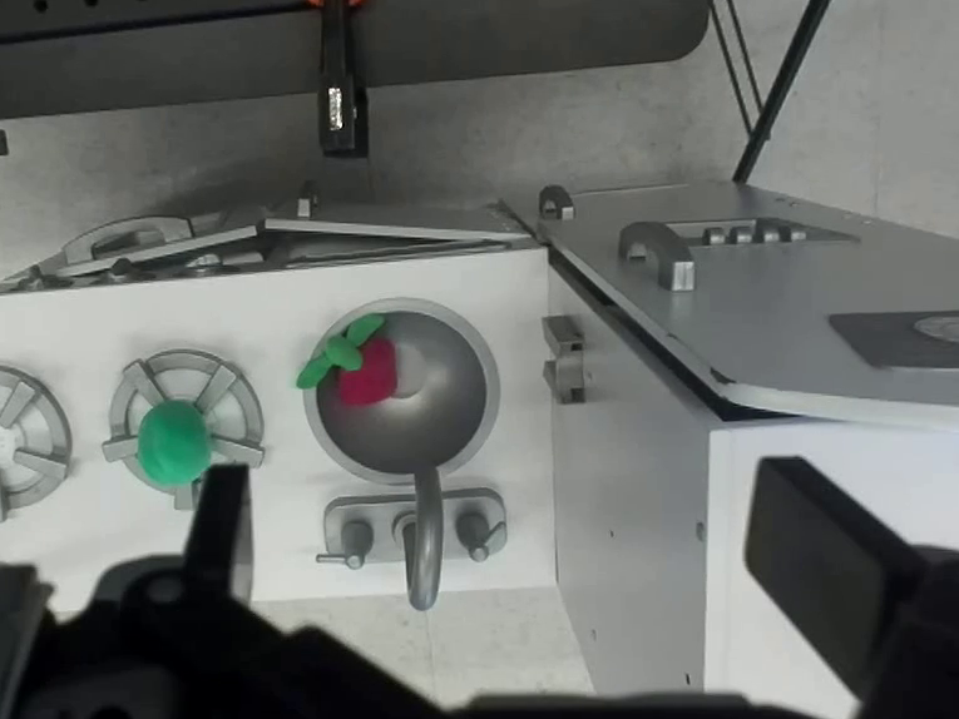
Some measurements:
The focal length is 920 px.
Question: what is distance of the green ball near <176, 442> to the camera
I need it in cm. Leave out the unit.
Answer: 71.3

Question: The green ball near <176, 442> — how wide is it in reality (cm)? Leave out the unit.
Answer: 5.6

